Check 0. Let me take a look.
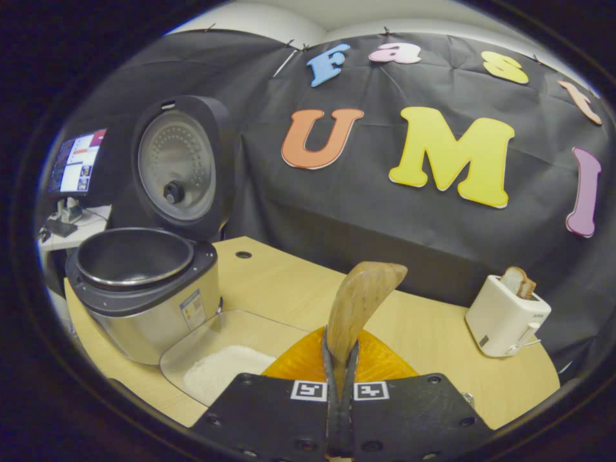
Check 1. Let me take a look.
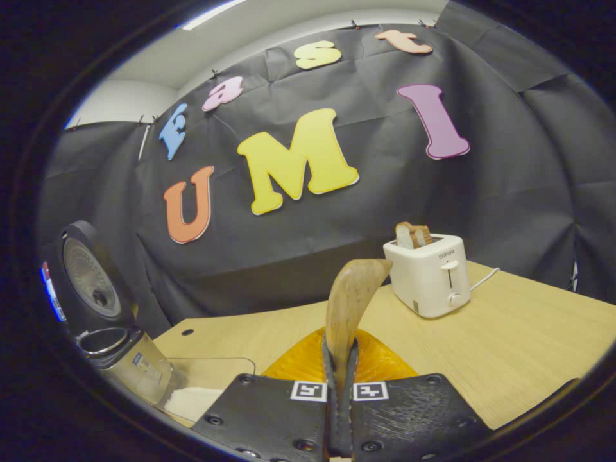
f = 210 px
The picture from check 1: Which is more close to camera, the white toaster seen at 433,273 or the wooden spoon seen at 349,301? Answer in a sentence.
The wooden spoon is nearer the lens.

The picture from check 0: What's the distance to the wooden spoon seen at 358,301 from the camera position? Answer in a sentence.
Its depth is about 0.101 m.

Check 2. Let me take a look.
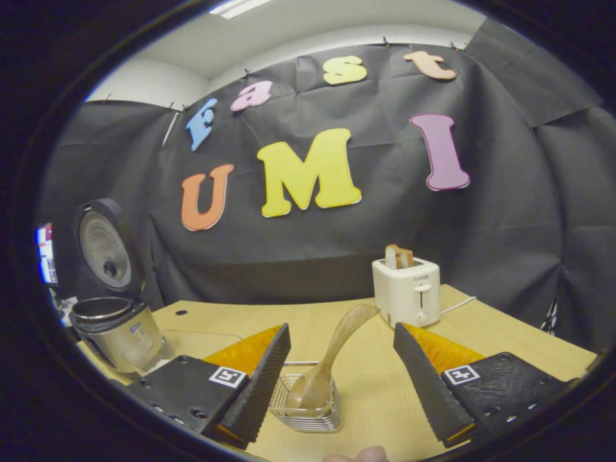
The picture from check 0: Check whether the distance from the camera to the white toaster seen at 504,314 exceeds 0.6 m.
No

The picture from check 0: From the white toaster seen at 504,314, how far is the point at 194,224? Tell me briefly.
About 0.617 m, straight-line.

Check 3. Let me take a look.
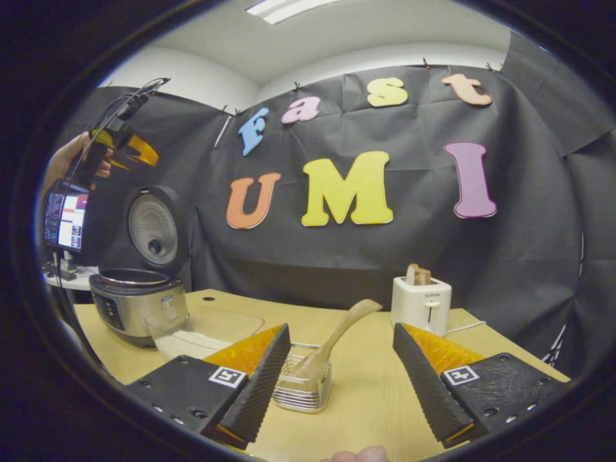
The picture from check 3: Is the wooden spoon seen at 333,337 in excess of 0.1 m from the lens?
Yes

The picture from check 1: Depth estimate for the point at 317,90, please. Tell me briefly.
Around 0.576 m.

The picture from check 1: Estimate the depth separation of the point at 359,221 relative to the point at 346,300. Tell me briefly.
Looks like 0.467 m.

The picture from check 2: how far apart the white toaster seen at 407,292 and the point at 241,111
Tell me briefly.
~1.082 m

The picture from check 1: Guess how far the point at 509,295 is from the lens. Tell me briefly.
About 0.262 m.

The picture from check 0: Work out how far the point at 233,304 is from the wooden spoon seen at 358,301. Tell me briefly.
Roughly 0.390 m in a straight line.

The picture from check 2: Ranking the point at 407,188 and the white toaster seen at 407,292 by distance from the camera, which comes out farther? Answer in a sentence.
The point at 407,188 sits farther back.

